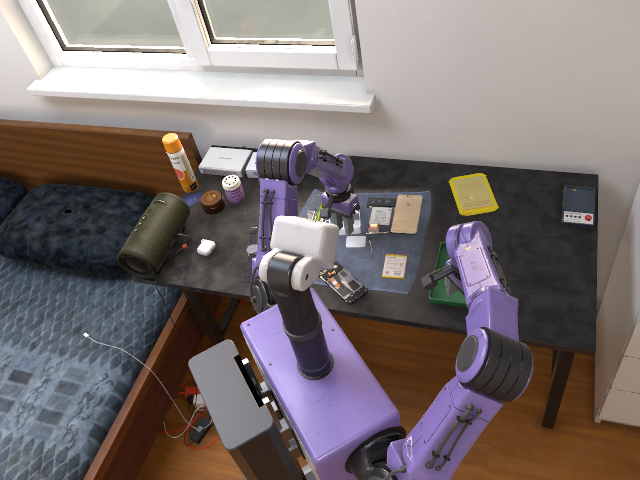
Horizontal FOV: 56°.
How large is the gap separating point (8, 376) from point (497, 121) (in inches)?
69.50

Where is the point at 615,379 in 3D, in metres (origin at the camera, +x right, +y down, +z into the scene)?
(0.884, 0.418, 1.815)

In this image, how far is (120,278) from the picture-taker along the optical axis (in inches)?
87.46

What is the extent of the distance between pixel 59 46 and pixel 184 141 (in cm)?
63.8

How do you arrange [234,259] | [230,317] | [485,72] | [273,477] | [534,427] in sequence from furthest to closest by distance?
[230,317], [534,427], [234,259], [485,72], [273,477]

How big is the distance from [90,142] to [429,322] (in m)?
1.444

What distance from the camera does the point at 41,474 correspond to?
5.766 feet

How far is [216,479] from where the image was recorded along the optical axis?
2.153 metres

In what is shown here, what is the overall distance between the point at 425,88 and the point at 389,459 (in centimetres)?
114.9

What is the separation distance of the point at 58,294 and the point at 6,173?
27.88 inches

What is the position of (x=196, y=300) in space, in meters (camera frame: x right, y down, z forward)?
(-0.433, 0.212, 2.127)

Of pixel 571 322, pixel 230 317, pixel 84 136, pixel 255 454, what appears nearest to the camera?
pixel 255 454

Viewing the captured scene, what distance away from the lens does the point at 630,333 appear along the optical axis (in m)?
1.665

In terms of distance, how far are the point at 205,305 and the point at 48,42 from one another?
1.115m

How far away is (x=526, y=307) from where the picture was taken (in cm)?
154.8

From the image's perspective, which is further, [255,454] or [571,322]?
[571,322]

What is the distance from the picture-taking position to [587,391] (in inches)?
84.66

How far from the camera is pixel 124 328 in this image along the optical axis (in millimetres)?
2066

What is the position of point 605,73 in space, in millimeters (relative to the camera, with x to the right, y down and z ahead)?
(747, -436, 1587)

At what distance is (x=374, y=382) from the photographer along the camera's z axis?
1.072 m

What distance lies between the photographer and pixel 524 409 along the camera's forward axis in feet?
7.033

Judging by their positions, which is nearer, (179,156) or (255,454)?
(255,454)

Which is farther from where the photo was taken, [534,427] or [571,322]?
[534,427]
